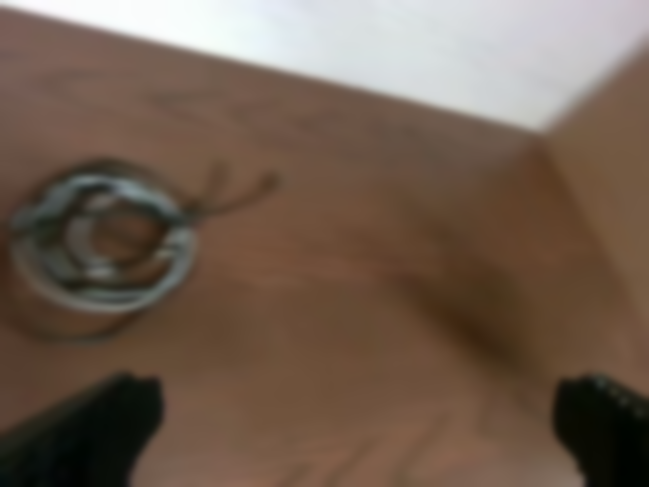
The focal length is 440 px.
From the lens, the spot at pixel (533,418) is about twenty-three inches away.
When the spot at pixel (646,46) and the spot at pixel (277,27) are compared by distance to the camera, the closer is the spot at pixel (277,27).
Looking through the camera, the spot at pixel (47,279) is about fifteen inches away.
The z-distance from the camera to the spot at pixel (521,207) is thirty-three inches.
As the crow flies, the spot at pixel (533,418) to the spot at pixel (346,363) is twelve inches.
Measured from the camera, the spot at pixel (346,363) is nineteen inches away.
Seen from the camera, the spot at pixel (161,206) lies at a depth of eighteen inches.
